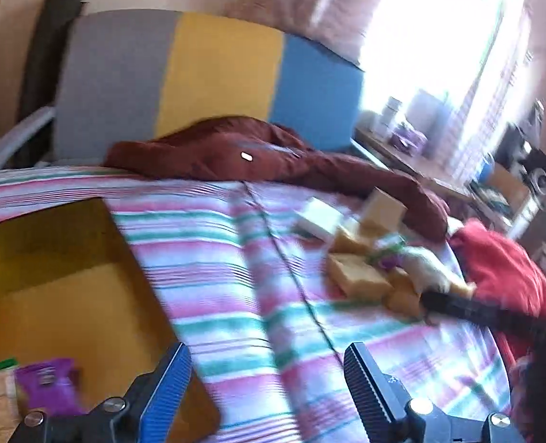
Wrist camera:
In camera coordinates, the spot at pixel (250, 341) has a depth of 26.1 cm.
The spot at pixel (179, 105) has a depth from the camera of 93.2 cm.
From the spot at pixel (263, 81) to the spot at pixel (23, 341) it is 103.4 cm.
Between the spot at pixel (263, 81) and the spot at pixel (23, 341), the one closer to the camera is the spot at pixel (23, 341).
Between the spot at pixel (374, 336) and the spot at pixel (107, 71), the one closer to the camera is the spot at pixel (374, 336).
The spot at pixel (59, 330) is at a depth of 20.7 cm.
